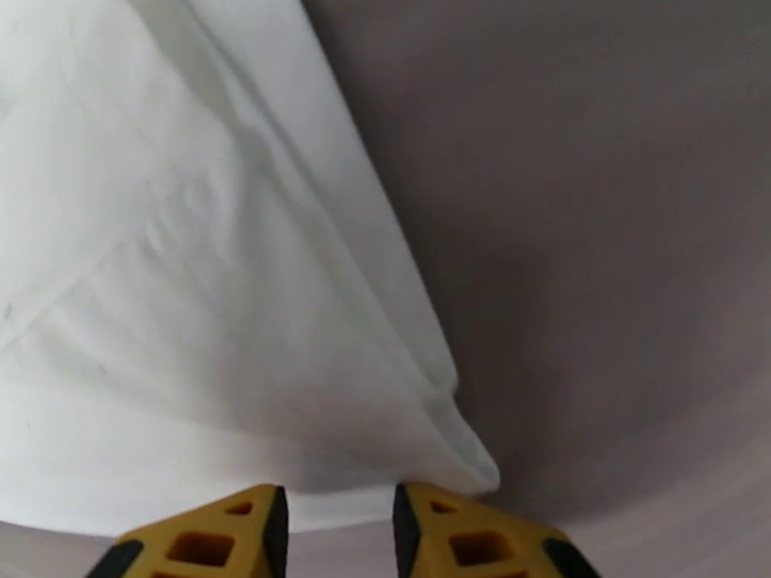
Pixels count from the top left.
State the lateral offset of the white cloth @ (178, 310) with respect to the gripper tips. (Unit: centimeters)
left 4.0 centimeters
End effector frame, image vertical: up or down toward the white cloth?
up
Give the along-axis distance from the fingertip plane to the white cloth. (Unit: centimeters)
around 2.3 centimeters
